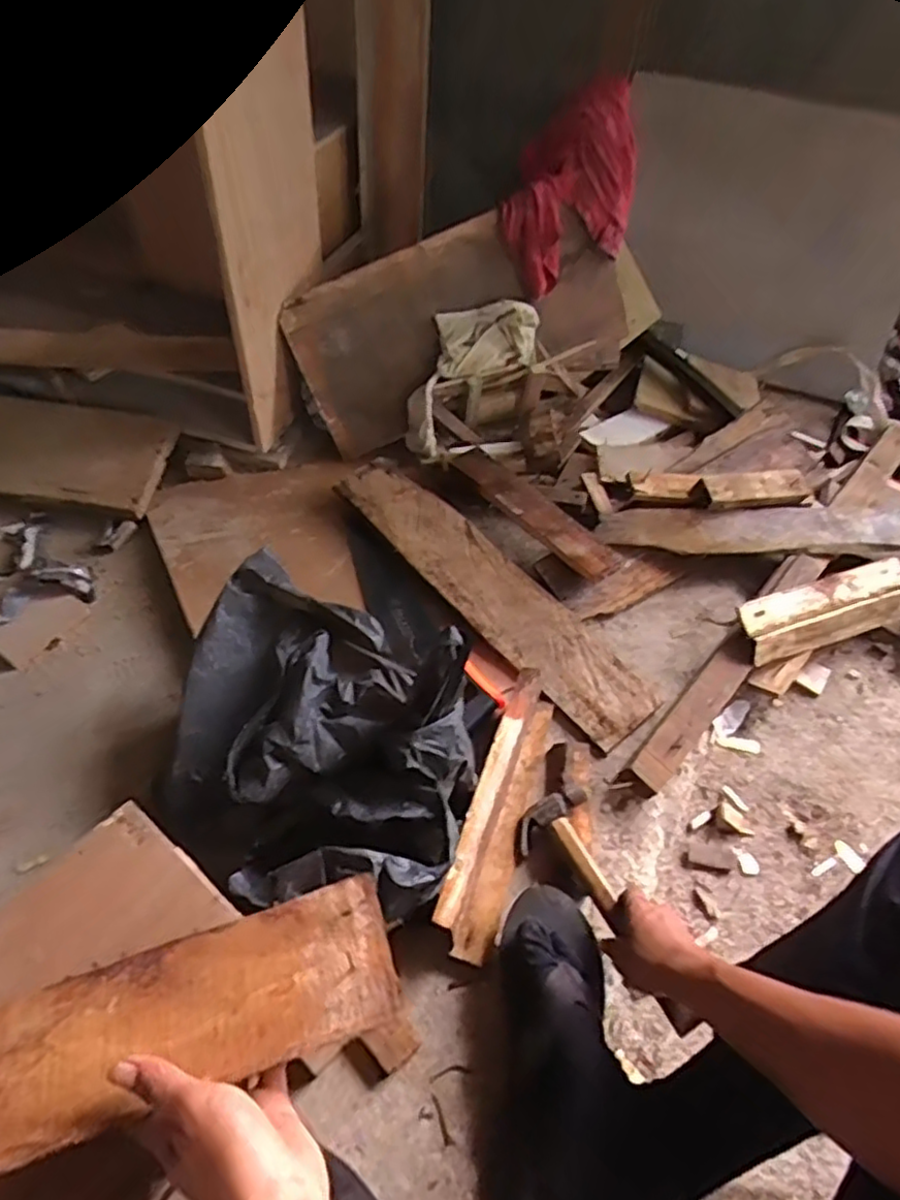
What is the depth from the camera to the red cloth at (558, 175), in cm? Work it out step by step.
Edge pixels: (593, 81), (548, 294)
Physical span across the view ≈ 34.7 cm
Span in the image = √((593 - 548)² + (294 - 81)²) = 218 px
Focal length ≈ 690 px
Distance = focal length · physical span / span in the image = 690 · 34.7 / 218 = 109.8 cm
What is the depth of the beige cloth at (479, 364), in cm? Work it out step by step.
Edge pixels: (405, 441), (536, 311)
Physical span across the view ≈ 30.6 cm
Span in the image = √((536 - 405)² + (441 - 311)²) = 185 px
Distance = focal length · physical span / span in the image = 690 · 30.6 / 185 = 114.1 cm
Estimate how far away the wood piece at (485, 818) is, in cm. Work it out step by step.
Edge pixels: (539, 686), (451, 952)
Physical span across the view ≈ 30.8 cm
Span in the image = √((539 - 451)² + (952 - 686)²) = 280 px
Distance = focal length · physical span / span in the image = 690 · 30.8 / 280 = 75.9 cm
